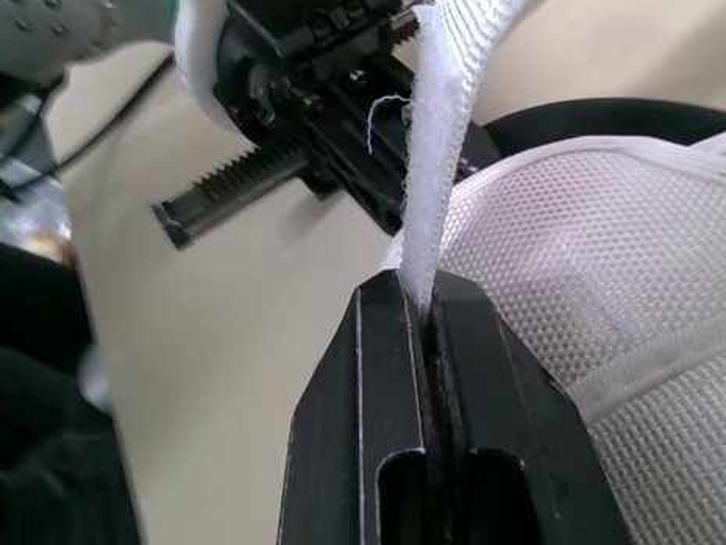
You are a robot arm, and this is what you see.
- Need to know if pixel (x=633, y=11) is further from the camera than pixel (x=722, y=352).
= yes
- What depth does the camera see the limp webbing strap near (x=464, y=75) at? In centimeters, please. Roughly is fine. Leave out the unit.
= 7
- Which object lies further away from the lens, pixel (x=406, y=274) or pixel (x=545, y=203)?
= pixel (x=545, y=203)
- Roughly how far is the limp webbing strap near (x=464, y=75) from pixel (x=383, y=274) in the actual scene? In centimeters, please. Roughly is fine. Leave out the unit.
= 3
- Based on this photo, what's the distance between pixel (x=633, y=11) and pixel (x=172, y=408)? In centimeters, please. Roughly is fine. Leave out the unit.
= 20
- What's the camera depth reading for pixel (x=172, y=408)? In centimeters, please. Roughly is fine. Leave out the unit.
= 22
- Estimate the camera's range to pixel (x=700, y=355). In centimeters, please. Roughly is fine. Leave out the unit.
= 9
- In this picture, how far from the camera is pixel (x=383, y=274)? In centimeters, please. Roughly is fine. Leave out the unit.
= 9
